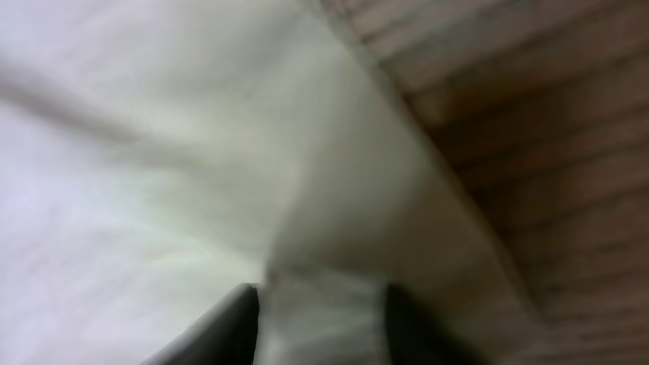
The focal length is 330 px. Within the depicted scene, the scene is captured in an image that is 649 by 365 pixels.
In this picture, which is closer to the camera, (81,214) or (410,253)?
(410,253)

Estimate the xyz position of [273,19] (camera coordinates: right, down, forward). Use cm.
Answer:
(-1.3, -4.4, 8.9)

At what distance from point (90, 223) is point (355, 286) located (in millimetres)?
105

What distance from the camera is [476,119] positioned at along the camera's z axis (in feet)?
0.260

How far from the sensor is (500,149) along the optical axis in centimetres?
7.9

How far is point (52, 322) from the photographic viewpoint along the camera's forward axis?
149 millimetres

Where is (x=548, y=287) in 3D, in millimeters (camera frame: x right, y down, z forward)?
(58, 27, 84)

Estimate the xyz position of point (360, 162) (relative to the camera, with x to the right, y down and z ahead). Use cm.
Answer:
(1.1, -0.5, 8.9)

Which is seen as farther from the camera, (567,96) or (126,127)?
(126,127)

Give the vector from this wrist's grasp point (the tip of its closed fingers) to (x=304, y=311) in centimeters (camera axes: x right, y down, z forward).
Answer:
(-0.5, 0.6, 0.8)

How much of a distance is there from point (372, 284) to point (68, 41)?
0.127 metres

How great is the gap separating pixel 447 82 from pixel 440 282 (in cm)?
5.3

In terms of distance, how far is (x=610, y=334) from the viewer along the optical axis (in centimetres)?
8.3

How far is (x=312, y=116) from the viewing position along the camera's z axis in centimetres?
9.2

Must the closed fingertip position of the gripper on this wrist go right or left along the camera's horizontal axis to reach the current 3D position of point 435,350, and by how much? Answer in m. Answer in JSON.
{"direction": "right", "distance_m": 0.020}

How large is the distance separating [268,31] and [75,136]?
0.084 m

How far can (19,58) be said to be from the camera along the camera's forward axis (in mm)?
117

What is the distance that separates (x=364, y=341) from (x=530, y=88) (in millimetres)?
84

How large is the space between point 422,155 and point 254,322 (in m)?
0.062

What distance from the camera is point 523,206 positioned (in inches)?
3.18

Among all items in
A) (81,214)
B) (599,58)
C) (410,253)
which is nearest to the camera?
(599,58)

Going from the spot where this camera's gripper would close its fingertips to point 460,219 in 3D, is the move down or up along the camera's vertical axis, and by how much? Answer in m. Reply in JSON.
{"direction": "up", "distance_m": 0.025}

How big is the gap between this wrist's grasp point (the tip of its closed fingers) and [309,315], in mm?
11

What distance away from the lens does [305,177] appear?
0.311 ft

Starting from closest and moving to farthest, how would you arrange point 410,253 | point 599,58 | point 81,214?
point 599,58 < point 410,253 < point 81,214

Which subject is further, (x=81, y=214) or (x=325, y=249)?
(x=81, y=214)

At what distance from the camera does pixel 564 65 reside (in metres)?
0.072
